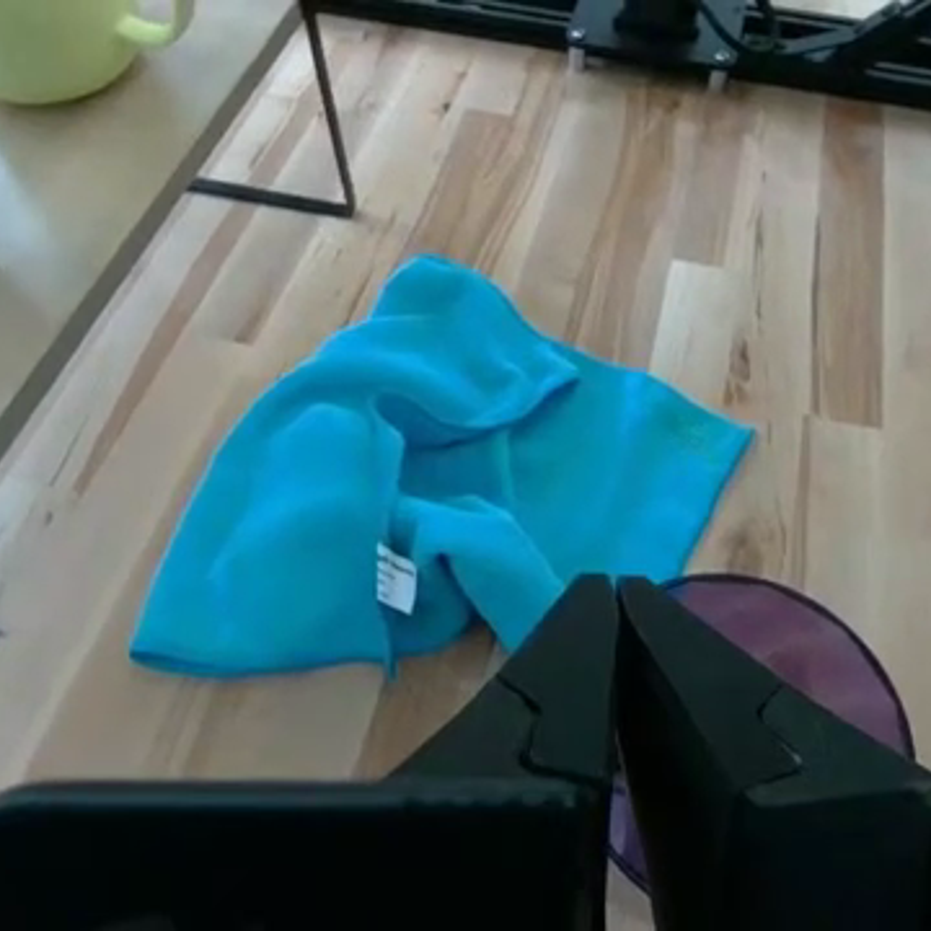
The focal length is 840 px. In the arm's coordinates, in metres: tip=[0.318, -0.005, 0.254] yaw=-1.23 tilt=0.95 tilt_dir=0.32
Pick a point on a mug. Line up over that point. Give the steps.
Mug: pixel (34, 50)
Going straight down, the gripper lands at: (556, 902)
Offset right in the picture ≈ -0.213 m
Offset up in the picture ≈ 0.277 m
Picture right, in the arm's axes = (cos(yaw), sin(yaw)) = (cos(-1.23), sin(-1.23)) = (0.334, -0.942)
Picture up, in the arm's axes = (-sin(yaw), cos(yaw)) = (0.942, 0.334)
Move = offset right × picture right + offset up × picture up = -0.213 × (0.334, -0.942) + 0.277 × (0.942, 0.334) = (0.190, 0.293) m
Goal = tip + move = (0.318, -0.005) + (0.190, 0.293) = (0.508, 0.288) m
Length of the move = √(0.190² + 0.293²) = 0.349 m
Lined up to begin with (within 0.02 m)? 0.349 ≥ 0.02, so no
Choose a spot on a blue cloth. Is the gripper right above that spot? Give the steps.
Blue cloth: pixel (459, 443)
Going straight down, the gripper lands at: (556, 902)
Offset right in the picture ≈ -0.049 m
Offset up in the picture ≈ 0.203 m
Picture right, in the arm's axes = (cos(yaw), sin(yaw)) = (cos(-1.23), sin(-1.23)) = (0.334, -0.942)
Picture up, in the arm's axes = (-sin(yaw), cos(yaw)) = (0.942, 0.334)
Move = offset right × picture right + offset up × picture up = -0.049 × (0.334, -0.942) + 0.203 × (0.942, 0.334) = (0.175, 0.114) m
Goal = tip + move = (0.318, -0.005) + (0.175, 0.114) = (0.493, 0.109) m
Length of the move = √(0.175² + 0.114²) = 0.209 m
Lined up (within 0.02 m)? 0.209 ≥ 0.02, so no
